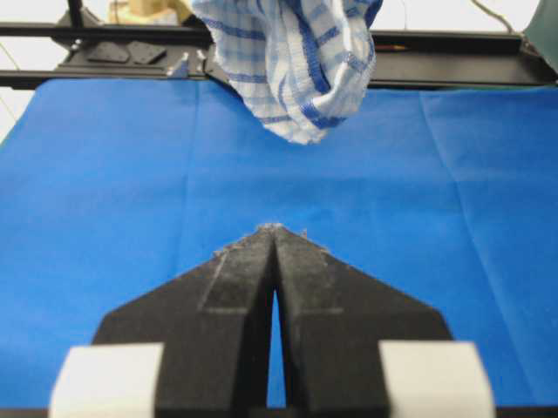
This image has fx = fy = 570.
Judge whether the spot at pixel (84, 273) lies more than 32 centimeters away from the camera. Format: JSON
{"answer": true}

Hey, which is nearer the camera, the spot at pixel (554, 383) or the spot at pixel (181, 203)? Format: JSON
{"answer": "spot at pixel (554, 383)"}

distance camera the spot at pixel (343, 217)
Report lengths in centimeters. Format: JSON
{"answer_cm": 56.2}

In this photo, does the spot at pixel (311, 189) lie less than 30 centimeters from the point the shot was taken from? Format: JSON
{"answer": false}

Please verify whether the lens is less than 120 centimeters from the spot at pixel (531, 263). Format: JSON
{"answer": true}

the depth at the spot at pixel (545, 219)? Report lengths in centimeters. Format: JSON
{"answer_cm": 57.2}

